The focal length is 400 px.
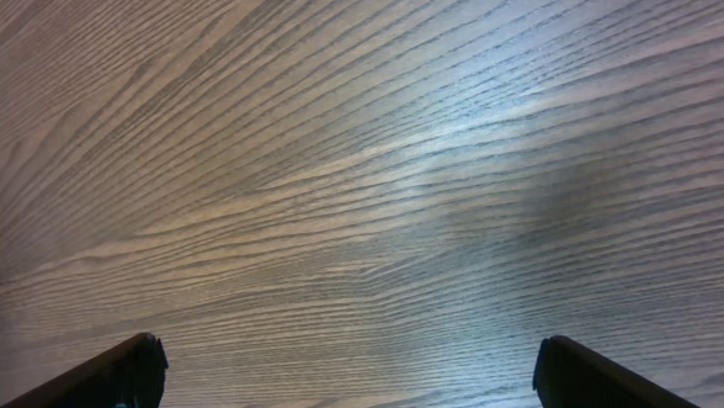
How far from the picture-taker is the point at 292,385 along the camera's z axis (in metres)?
0.301

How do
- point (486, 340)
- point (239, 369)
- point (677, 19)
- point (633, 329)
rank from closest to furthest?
point (677, 19) → point (633, 329) → point (486, 340) → point (239, 369)

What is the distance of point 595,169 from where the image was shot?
8.17 inches

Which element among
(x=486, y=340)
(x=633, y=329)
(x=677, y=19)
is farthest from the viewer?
(x=486, y=340)

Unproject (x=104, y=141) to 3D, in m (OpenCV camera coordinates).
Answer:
(-0.217, -0.053, 0.328)

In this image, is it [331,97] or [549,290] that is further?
[331,97]

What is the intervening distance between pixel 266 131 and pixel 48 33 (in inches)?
9.07

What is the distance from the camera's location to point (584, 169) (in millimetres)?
209

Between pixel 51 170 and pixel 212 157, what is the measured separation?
0.191 metres

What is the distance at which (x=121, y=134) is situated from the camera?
0.320 metres

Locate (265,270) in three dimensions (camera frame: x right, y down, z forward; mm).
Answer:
(-71, 49, 292)

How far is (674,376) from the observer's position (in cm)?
21.1

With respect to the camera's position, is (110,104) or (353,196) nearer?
(353,196)

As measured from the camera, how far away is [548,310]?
22.7cm

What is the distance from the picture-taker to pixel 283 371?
302mm

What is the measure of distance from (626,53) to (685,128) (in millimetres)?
45

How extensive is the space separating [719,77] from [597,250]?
0.309 ft

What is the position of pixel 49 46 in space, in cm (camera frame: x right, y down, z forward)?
(-26.7, -13.5, 33.2)

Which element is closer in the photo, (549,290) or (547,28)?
(547,28)

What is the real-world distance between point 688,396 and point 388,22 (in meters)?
0.257

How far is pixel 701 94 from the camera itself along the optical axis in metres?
0.187

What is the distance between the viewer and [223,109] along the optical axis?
28.0 cm

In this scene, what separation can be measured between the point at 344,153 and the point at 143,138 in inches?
6.84
